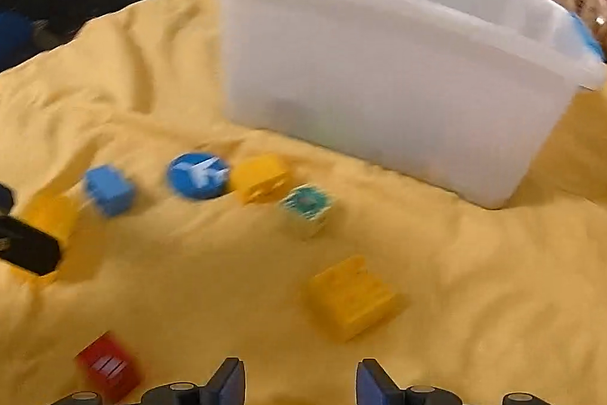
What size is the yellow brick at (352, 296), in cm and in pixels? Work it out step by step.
Real size ~ 3.6 cm
Edges: (334, 265), (369, 327)
Size in the image = sqrt((369 - 334)**2 + (327 - 265)**2) = 71 px
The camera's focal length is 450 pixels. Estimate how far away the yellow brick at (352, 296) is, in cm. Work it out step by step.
Depth = focal length * real size / size in the image = 450 * 3.6 / 71 = 22.8 cm
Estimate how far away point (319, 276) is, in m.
0.223
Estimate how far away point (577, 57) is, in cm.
23.9
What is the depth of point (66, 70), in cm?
35.2
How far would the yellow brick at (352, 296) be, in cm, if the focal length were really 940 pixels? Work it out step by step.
Depth = focal length * real size / size in the image = 940 * 3.6 / 71 = 47.7 cm
